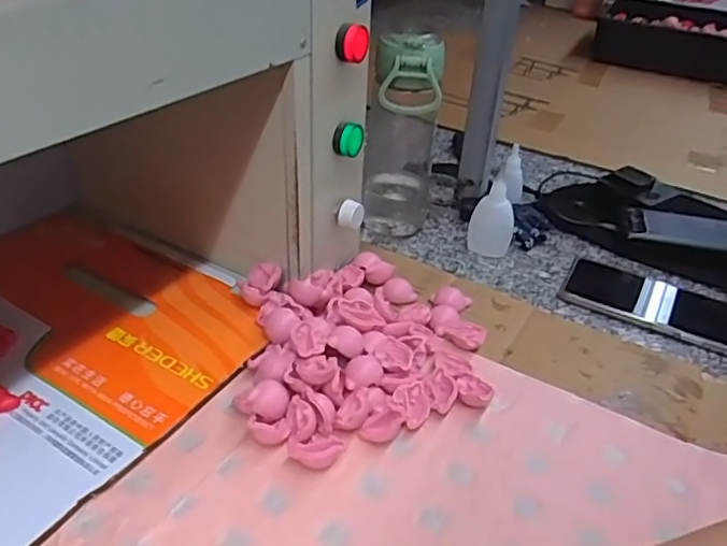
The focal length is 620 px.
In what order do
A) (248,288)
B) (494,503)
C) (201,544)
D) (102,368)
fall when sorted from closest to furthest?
(201,544) → (494,503) → (102,368) → (248,288)

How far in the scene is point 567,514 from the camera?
1.317ft

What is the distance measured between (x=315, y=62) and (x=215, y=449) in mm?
279

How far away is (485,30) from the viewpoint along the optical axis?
918 mm

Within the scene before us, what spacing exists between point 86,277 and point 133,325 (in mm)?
84

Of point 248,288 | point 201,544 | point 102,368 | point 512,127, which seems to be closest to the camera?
point 201,544

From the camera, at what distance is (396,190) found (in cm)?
68.4

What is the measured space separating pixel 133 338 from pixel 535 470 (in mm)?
315

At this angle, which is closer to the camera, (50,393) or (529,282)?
(50,393)

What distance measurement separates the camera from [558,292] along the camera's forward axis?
59.4cm

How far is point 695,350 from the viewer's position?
0.54 metres

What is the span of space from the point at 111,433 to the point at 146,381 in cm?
5.0

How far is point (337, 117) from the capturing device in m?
0.49

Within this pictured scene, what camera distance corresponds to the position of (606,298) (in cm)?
58.5

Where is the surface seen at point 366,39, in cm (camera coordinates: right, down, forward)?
(0.2, -17.2, 45.7)

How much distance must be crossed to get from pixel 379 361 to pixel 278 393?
82mm

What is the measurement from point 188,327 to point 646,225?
0.49 metres

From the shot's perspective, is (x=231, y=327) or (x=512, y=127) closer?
(x=231, y=327)

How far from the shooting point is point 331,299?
52.6 cm

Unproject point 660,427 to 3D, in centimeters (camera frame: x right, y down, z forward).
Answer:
(22.1, 11.5, 46.0)

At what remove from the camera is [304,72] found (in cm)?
43.8

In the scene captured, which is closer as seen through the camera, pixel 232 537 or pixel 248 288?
pixel 232 537

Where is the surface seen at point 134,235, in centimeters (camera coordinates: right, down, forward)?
(-22.4, -3.6, 60.8)
